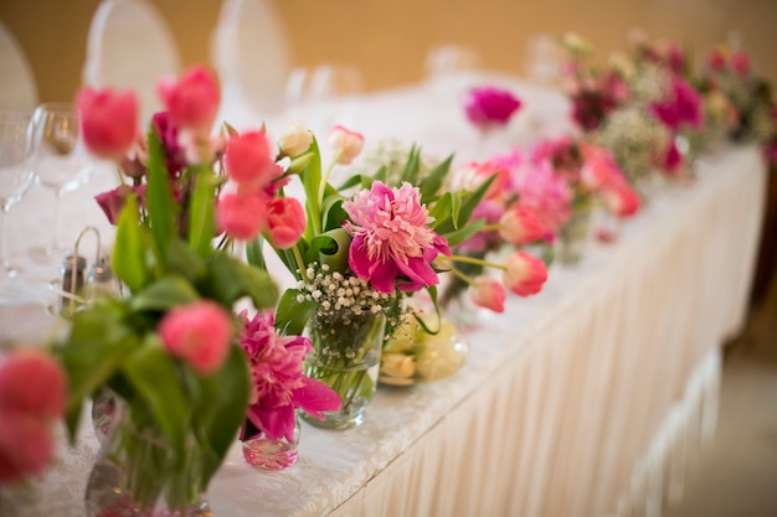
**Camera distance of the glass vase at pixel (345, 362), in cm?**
126.6 cm

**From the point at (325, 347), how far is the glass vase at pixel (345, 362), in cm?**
3.0 cm

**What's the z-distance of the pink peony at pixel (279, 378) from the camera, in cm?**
111.9 cm

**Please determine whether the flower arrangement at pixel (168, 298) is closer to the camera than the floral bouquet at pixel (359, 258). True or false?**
true

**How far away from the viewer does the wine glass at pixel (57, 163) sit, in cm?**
155.9 cm

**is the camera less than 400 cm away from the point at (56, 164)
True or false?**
true

